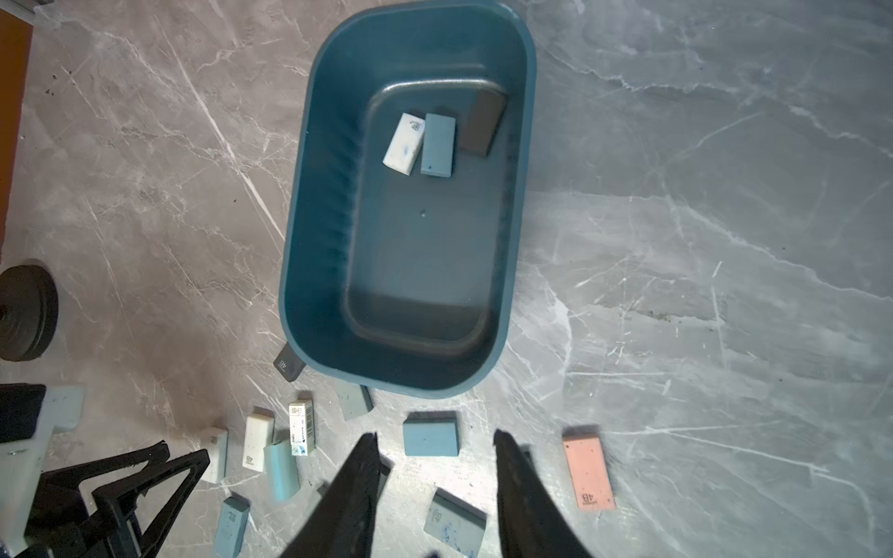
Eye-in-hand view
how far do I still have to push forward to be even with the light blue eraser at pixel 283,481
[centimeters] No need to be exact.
11 centimeters

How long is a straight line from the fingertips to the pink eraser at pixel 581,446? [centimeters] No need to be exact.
18 centimeters

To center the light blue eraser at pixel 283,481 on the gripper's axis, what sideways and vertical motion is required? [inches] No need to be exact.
left 5 inches and down 8 inches

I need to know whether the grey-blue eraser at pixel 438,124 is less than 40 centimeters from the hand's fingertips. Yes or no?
yes

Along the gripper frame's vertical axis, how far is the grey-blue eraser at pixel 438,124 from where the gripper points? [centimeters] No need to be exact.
up 7 centimeters

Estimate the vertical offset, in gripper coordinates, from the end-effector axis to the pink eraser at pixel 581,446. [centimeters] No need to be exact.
down 12 centimeters

